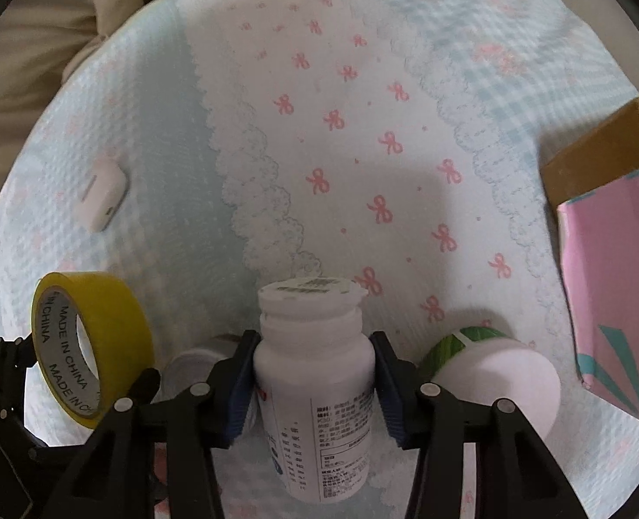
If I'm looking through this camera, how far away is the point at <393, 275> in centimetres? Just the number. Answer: 12.3
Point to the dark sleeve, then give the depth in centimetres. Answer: Not in this picture
